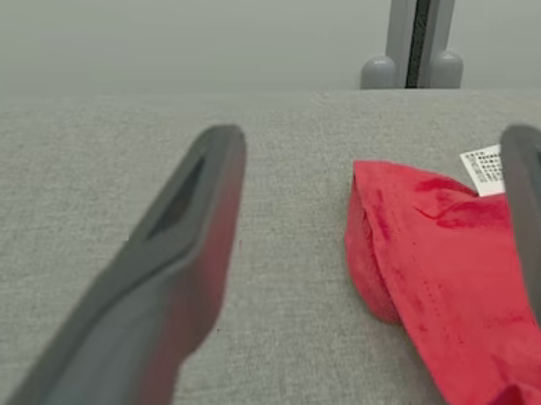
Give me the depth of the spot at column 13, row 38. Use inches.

26.9 in or so.

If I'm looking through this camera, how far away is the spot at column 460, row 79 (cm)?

Around 75.5 cm.

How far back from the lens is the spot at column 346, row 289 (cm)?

26.0 cm from the camera.

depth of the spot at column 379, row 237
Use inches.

Somewhere near 10.1 in.

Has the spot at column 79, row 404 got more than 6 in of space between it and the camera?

no

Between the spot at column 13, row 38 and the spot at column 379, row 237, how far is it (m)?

0.541 m

